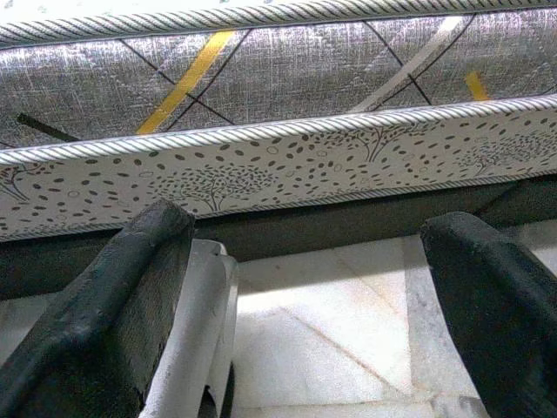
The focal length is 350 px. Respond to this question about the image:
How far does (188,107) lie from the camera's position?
0.737ft

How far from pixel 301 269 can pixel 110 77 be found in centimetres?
44.0

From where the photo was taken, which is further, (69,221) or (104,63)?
(69,221)

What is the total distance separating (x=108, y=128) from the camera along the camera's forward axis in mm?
224

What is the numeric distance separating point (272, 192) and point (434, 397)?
0.42m

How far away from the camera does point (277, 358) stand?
52.8 centimetres

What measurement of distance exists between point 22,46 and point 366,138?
0.23 m

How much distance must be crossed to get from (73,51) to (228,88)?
0.278ft

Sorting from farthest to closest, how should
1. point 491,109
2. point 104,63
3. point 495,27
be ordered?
point 491,109
point 495,27
point 104,63

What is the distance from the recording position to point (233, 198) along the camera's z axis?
34.7 cm

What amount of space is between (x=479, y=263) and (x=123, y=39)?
0.658 feet

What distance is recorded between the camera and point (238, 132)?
0.24 metres

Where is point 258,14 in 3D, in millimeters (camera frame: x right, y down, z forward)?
(-11, -107, 200)

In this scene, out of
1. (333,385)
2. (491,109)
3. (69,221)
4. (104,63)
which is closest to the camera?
(104,63)

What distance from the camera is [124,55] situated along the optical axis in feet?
0.64

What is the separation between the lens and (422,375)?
53.7 cm

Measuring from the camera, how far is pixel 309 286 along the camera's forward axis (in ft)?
1.88

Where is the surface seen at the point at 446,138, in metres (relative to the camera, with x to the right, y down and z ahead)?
(0.148, -0.058, 0.313)

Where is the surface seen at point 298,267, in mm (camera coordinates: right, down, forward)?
(33, 102, 582)

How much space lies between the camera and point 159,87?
0.21 m

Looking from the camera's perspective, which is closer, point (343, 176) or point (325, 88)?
point (325, 88)

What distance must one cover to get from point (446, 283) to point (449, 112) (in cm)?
22.0

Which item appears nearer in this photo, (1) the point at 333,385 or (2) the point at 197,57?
(2) the point at 197,57
